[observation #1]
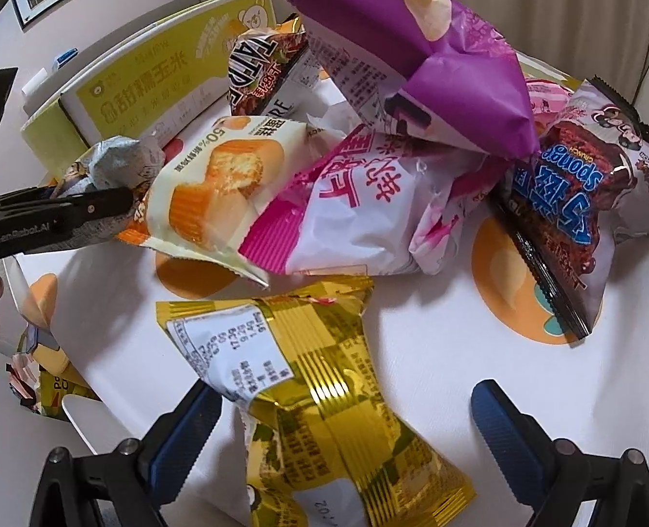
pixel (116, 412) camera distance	11.8 cm
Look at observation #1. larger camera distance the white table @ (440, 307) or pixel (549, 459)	the white table @ (440, 307)
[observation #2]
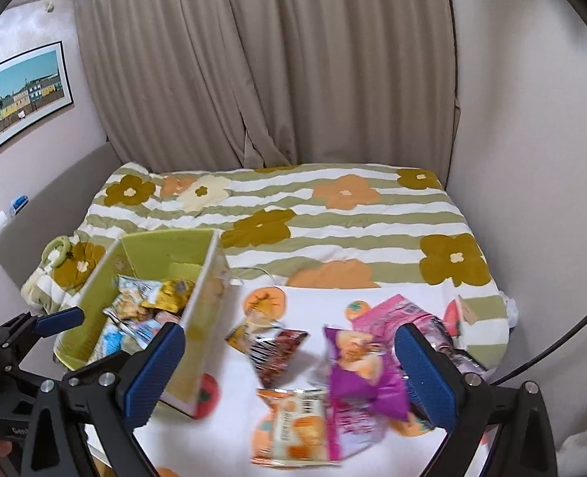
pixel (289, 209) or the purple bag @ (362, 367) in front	the purple bag @ (362, 367)
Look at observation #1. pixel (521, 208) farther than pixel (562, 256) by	2.1 cm
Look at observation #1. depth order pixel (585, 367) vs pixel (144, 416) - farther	pixel (144, 416)
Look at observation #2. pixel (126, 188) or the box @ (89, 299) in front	the box @ (89, 299)
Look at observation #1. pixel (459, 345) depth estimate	11.0 cm
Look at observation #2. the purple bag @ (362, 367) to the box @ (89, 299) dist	46.7 cm
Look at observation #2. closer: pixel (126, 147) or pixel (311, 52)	pixel (311, 52)
